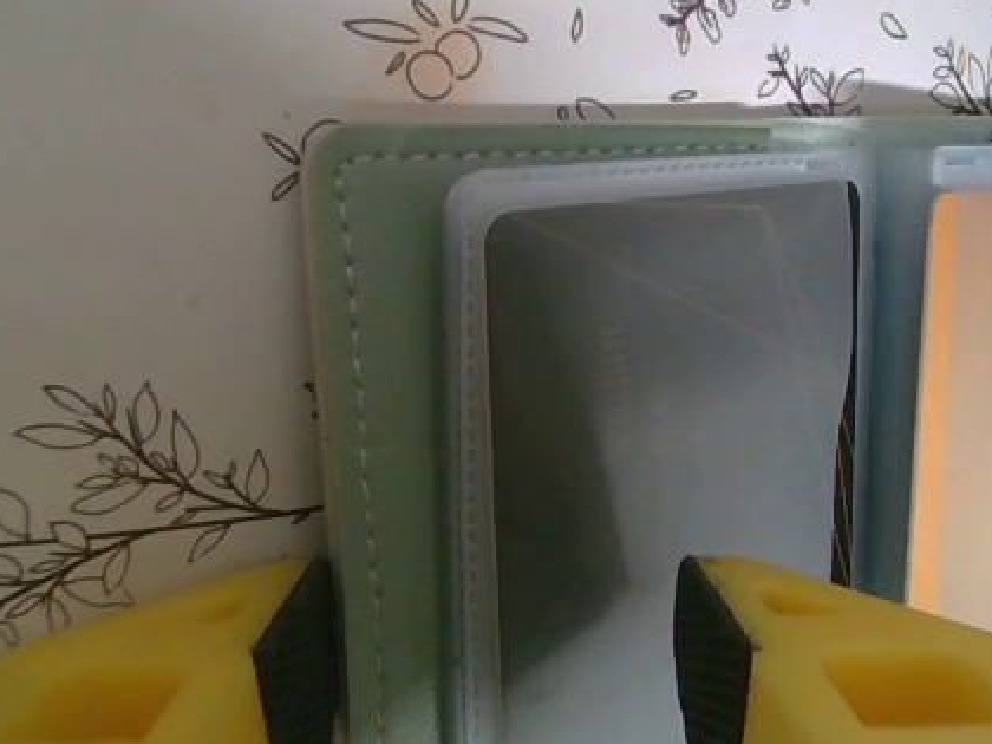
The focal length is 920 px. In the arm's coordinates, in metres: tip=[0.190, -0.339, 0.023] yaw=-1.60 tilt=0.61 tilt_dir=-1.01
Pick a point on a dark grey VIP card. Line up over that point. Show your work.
Dark grey VIP card: at (671, 331)
Going straight down, the gripper lands at: (500, 594)
Gap right in the picture ≈ 0.021 m
Gap up in the picture ≈ 0.025 m
Picture right, in the arm's axes = (cos(yaw), sin(yaw)) = (cos(-1.60), sin(-1.60)) = (-0.029, -1.000)
Picture up, in the arm's axes = (-sin(yaw), cos(yaw)) = (1.000, -0.029)
Move = gap right × picture right + gap up × picture up = 0.021 × (-0.029, -1.000) + 0.025 × (1.000, -0.029) = (0.024, -0.022) m
Goal = tip + move = (0.190, -0.339) + (0.024, -0.022) = (0.214, -0.361) m
Length of the move = √(0.024² + (-0.022)²) = 0.033 m
Already lined up (within 0.02 m)? 0.033 ≥ 0.02, so no
